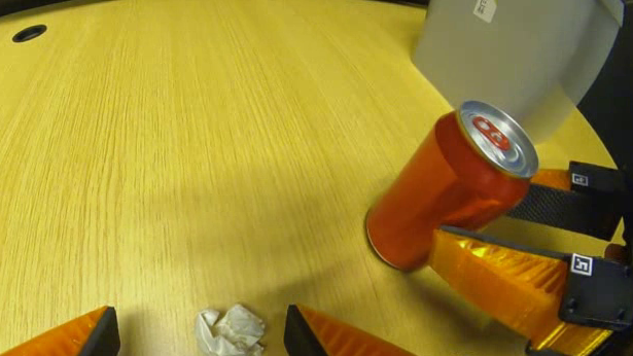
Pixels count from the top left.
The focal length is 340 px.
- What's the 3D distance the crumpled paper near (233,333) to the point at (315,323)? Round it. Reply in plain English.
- Around 4 cm, point to point.
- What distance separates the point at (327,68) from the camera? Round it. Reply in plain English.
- Roughly 32 cm from the viewpoint.
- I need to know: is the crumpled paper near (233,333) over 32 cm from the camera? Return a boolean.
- false
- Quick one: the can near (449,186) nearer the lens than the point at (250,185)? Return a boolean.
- true
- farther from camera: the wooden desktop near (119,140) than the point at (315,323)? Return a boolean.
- true
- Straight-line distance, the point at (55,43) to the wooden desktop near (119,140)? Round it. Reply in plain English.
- Looks like 21 cm.
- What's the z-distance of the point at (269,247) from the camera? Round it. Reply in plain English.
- 19 cm or so.
